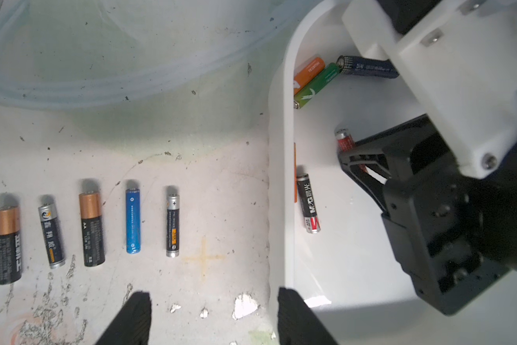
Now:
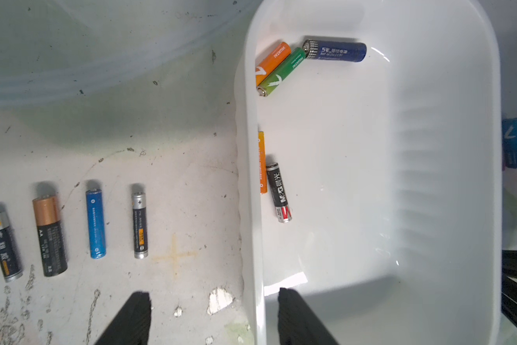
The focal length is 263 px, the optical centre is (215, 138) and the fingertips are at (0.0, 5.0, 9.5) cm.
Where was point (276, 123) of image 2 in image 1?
[307, 135]
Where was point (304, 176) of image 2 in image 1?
[334, 188]
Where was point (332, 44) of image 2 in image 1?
[367, 61]
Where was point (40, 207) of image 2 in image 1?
[85, 202]
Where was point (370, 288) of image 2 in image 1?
[400, 309]
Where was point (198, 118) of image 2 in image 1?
[232, 126]
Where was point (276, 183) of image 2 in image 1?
[306, 193]
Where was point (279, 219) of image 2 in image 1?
[308, 229]
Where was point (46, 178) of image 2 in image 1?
[91, 175]
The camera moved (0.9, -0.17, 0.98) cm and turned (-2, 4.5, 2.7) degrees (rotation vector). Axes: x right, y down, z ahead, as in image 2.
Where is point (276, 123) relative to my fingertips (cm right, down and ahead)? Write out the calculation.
In image 1: (307, 135)
Lens distortion: small
With the camera's turn undone = (307, 135) rotated by (2, -4.5, -2.7) degrees = (284, 122)
Parallax in x = 284 - 276 = 8 px, too small to triangulate
Estimated depth ≈ 20.0 cm
Right of the camera = (x - centre x) × depth / focal length = (276 - 215) × 20.0 / 263 = 4.6 cm
Down from the camera = (y - centre y) × depth / focal length = (123 - 138) × 20.0 / 263 = -1.1 cm
From the fingertips = (right, down, depth) - fingertips = (4.6, -1.1, 20.0) - (0.0, 5.0, 9.5) = (4.6, -6.1, 10.5) cm
Between the fingers? no
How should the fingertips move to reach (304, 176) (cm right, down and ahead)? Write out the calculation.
In image 1: (334, 188)
Lens distortion: small
With the camera's turn undone = (334, 188) rotated by (2, -4.5, -2.7) degrees = (311, 172)
Parallax in x = 311 - 304 = 7 px, too small to triangulate
Estimated depth ≈ 20.6 cm
Right of the camera ≈ 6.9 cm
Down from the camera ≈ 2.8 cm
From the fingertips = (right, down, depth) - fingertips = (6.9, 2.8, 20.6) - (0.0, 5.0, 9.5) = (6.9, -2.2, 11.1) cm
Between the fingers? no
